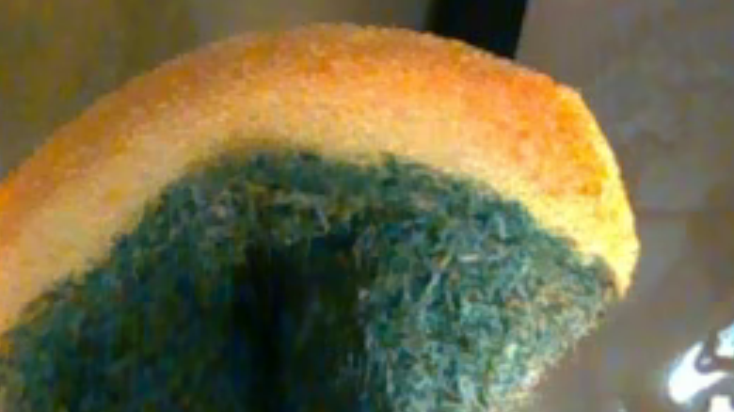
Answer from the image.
From where the picture was taken, pixel x=698, y=334 is about 30 centimetres away.
Seen from the camera, pixel x=690, y=359 lies at a depth of 31 centimetres.
From pixel x=148, y=283 to pixel x=698, y=334 it is 26 centimetres.
